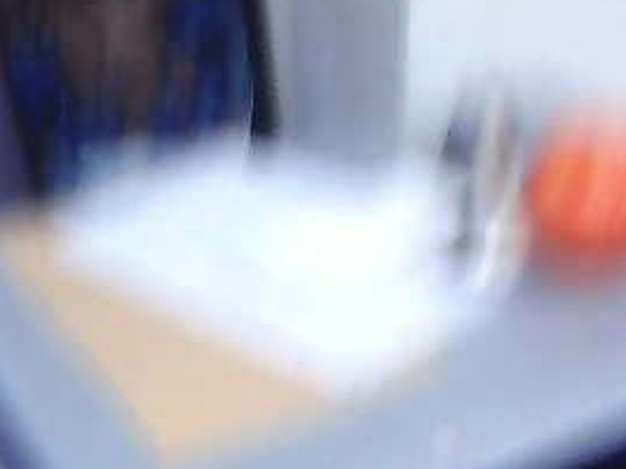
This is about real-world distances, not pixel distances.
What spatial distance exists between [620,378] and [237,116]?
458mm

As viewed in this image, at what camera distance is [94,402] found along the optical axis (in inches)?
17.39

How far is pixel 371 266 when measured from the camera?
530mm

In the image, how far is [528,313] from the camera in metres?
0.496

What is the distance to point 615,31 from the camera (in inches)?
38.15

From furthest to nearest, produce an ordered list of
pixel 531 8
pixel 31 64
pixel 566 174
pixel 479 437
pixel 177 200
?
pixel 531 8 → pixel 31 64 → pixel 177 200 → pixel 566 174 → pixel 479 437

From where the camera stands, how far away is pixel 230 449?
0.413 meters

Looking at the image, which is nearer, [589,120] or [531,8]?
[589,120]

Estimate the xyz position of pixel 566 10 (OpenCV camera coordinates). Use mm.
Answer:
(213, -187, 927)

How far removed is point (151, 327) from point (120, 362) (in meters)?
0.029

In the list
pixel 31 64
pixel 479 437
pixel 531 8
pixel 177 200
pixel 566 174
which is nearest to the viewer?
pixel 479 437

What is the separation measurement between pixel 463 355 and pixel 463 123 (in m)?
0.233

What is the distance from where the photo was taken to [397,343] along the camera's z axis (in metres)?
0.472

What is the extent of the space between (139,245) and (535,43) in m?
0.492

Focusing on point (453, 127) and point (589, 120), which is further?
point (453, 127)

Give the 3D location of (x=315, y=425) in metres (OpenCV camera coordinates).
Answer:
(0.001, 0.077, 0.425)

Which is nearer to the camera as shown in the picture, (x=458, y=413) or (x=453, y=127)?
(x=458, y=413)

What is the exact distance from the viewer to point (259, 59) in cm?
84.1

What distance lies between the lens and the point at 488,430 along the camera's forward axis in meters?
0.421

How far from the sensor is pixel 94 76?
79.1 centimetres

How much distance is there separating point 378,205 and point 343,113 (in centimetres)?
40.1

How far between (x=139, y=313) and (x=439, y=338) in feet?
0.462

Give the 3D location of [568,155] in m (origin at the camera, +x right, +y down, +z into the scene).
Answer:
(0.121, -0.037, 0.510)
